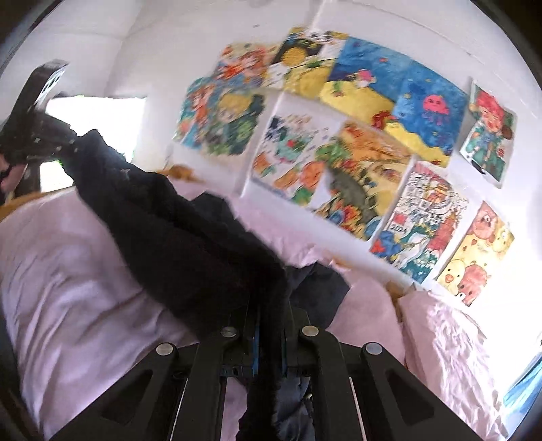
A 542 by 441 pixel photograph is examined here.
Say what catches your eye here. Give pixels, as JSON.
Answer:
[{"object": "pink cover", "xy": [68, 288]}, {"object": "bright window", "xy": [98, 118]}]

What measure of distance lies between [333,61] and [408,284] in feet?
2.907

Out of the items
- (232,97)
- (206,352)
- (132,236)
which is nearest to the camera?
(206,352)

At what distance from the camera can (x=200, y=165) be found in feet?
3.039

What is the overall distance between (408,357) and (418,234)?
44.0 cm

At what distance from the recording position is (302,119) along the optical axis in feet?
2.233

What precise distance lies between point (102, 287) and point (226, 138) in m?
0.771

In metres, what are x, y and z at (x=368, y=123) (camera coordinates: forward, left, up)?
(0.579, -0.342, 0.382)

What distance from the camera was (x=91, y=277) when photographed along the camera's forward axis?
0.267m

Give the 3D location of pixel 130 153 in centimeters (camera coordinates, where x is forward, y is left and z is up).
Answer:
(119.9, 101.2, 60.8)

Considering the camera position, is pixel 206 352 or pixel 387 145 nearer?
pixel 206 352

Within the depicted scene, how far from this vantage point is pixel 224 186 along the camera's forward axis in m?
0.900

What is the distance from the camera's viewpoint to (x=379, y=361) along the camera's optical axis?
55mm

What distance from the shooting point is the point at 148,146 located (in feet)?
3.559

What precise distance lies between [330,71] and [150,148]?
1.098 metres

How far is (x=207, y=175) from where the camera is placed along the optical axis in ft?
3.033

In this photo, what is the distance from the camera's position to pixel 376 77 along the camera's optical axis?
0.504 meters
